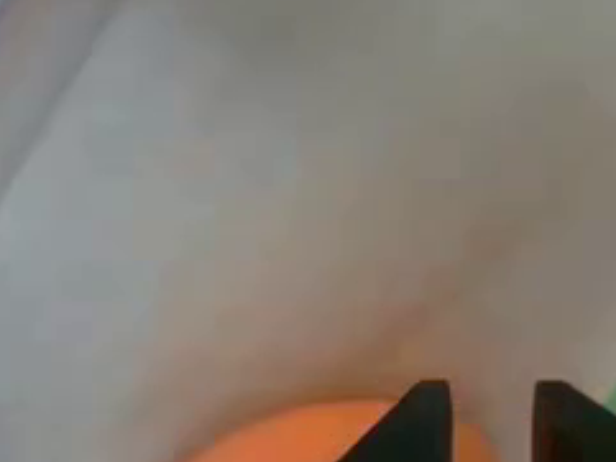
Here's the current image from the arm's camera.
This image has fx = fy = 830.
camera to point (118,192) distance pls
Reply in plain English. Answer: The camera sees point (118,192) at a depth of 131 millimeters.
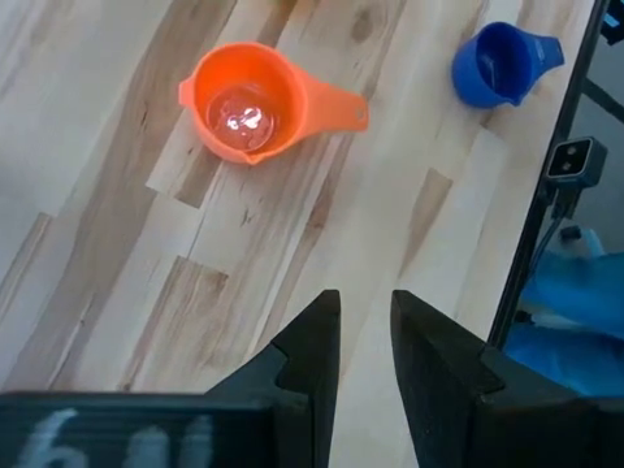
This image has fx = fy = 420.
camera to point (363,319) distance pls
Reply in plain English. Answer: The camera sees point (363,319) at a depth of 389 millimeters.
